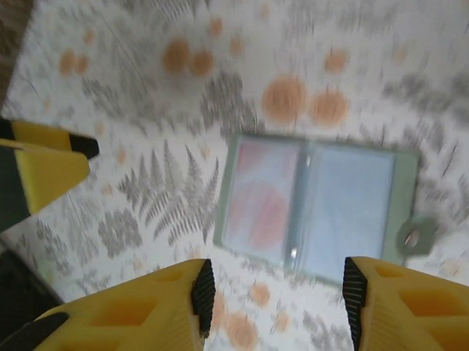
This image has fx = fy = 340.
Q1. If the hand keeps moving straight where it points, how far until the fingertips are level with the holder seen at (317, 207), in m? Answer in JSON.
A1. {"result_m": 0.139}

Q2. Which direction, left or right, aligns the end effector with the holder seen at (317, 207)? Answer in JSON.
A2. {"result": "right"}

